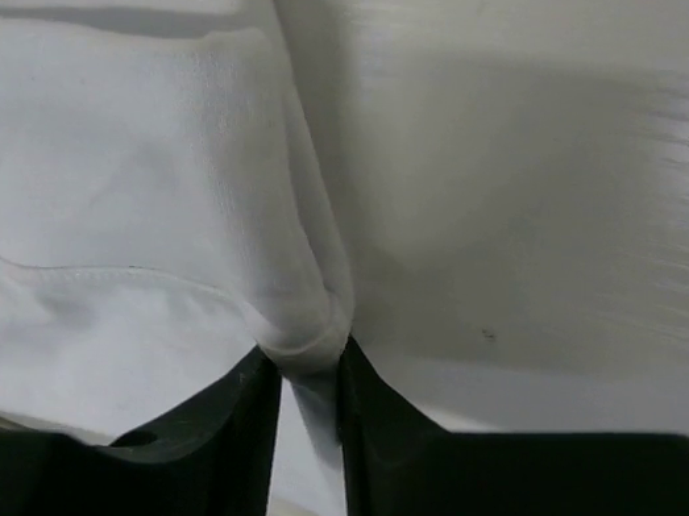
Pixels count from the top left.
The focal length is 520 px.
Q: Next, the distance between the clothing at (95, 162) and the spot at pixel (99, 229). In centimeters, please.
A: roughly 2.5 centimeters
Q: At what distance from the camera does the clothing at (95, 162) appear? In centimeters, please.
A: 12.9 centimeters, roughly.
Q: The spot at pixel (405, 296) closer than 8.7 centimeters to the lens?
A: no
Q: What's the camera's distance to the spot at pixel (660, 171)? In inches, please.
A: 3.5 inches or so.
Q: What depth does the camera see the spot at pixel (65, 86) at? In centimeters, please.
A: Roughly 11.5 centimeters.
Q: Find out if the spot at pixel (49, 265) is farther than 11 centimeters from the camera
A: yes
